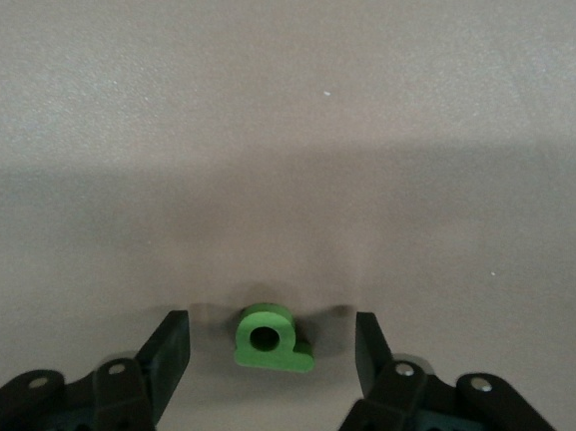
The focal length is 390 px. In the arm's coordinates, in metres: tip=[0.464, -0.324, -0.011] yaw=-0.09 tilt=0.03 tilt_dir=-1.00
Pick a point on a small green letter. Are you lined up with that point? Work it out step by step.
Small green letter: pixel (271, 337)
Spot straight below the gripper: (271, 342)
Error right in the image ≈ 0.001 m
Error up in the image ≈ 0.005 m
Image right, in the arm's axes = (cos(yaw), sin(yaw)) = (cos(-0.09), sin(-0.09)) = (0.996, -0.090)
Image up, in the arm's axes = (-sin(yaw), cos(yaw)) = (0.090, 0.996)
Move = error right * image right + error up * image up = 0.001 * (0.996, -0.090) + 0.005 * (0.090, 0.996) = (0.001, 0.005) m
Target = tip + move = (0.464, -0.324) + (0.001, 0.005) = (0.465, -0.319) m
Length of the move = sqrt(0.001^2 + 0.005^2) = 0.005 m
Lined up (within 0.02 m)? 0.005 < 0.02, so yes
